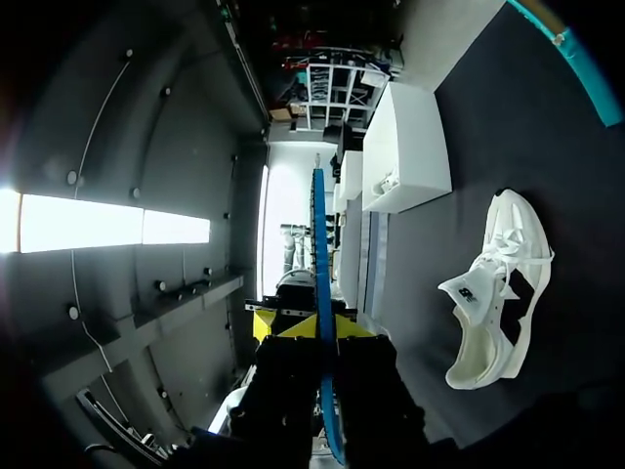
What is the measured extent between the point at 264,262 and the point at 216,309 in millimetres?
1684

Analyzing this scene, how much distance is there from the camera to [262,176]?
15.638ft

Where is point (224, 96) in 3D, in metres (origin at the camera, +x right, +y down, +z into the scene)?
(-2.014, -2.812, 2.892)

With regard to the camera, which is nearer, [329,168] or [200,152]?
[200,152]

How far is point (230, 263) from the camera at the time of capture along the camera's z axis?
4.822 metres

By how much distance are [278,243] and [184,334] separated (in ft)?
9.960

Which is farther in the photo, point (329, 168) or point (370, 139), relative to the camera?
point (329, 168)

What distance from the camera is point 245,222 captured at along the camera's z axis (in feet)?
15.753

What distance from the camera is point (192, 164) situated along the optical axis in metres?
2.932

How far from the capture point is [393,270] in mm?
795

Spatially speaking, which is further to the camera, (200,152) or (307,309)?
(200,152)

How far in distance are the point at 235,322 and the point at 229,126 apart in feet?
16.598

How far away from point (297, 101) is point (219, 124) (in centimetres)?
179.1

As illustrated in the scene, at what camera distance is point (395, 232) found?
78.5 centimetres

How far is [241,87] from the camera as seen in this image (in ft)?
9.400

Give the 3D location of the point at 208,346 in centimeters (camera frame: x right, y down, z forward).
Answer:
(-260.7, 232.2, 351.2)

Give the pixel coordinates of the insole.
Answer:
(318,244)

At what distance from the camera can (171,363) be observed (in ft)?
7.081
